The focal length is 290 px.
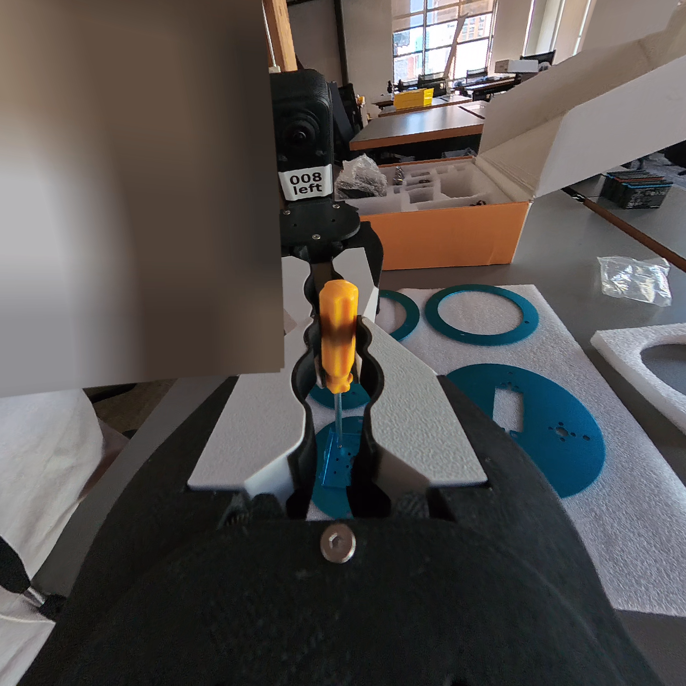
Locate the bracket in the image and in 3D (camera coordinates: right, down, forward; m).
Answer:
(339, 464), at (-0.002, 0.090, 0.215)

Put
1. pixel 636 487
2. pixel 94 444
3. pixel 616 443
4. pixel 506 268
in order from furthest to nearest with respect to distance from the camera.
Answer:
pixel 506 268 > pixel 94 444 > pixel 616 443 > pixel 636 487

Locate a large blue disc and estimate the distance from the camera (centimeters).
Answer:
(538,438), 21.3 centimeters

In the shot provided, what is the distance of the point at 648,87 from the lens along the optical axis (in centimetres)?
28.2

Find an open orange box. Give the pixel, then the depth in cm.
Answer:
[445,230], 39.2 cm

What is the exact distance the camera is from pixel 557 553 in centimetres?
5.2

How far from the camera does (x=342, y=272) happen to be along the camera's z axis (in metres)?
0.195

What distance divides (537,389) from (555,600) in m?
0.241

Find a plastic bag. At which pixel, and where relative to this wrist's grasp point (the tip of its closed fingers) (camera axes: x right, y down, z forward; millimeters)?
[635, 278], offset (337, -61, 178)

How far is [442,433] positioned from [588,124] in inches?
16.46

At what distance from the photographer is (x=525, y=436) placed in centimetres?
21.5

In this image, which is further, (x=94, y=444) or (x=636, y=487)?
(x=94, y=444)

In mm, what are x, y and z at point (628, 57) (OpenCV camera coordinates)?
(481, -480, 484)

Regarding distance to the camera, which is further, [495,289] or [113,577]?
[495,289]

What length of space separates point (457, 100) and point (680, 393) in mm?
3042

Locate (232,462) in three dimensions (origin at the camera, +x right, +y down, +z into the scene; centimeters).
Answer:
(-2.6, 2.8, 6.8)

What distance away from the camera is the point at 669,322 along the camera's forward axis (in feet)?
0.947

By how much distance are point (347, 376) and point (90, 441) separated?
277 millimetres

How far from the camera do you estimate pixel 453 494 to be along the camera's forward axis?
62 mm

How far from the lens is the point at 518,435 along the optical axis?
8.52 inches

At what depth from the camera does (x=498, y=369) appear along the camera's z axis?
266 mm
